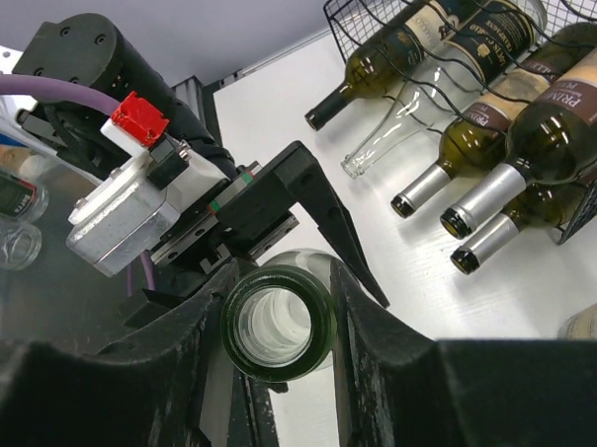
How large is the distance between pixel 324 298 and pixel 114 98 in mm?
162

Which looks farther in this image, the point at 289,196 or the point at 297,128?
the point at 297,128

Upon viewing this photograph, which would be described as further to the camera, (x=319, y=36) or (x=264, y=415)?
(x=319, y=36)

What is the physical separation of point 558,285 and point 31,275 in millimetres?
855

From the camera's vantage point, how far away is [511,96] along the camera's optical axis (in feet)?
1.362

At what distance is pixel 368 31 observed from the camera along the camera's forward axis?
25.17 inches

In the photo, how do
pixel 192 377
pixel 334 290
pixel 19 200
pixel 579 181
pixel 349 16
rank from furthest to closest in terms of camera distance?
pixel 19 200 → pixel 349 16 → pixel 579 181 → pixel 334 290 → pixel 192 377

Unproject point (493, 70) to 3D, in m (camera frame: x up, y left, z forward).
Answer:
(0.185, -0.236, 0.462)

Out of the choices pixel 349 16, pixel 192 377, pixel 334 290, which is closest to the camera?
pixel 192 377

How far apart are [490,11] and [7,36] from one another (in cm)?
70.6

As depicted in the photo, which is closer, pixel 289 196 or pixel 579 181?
pixel 289 196

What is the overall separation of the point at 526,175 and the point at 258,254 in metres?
0.226

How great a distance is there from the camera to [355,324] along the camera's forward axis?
0.088 m

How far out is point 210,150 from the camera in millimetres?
255

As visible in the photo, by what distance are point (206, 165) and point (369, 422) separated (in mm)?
165

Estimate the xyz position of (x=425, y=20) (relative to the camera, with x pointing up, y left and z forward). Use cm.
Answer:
(26.7, -16.7, 50.2)

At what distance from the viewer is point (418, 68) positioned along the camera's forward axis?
0.502 metres

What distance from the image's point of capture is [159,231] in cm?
16.1

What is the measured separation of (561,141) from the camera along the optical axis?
298mm

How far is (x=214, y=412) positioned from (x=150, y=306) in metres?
0.123

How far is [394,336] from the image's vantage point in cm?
7.9

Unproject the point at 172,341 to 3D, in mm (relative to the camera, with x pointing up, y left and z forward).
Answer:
(-24, 25, 77)

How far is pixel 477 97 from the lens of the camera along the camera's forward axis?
0.484m
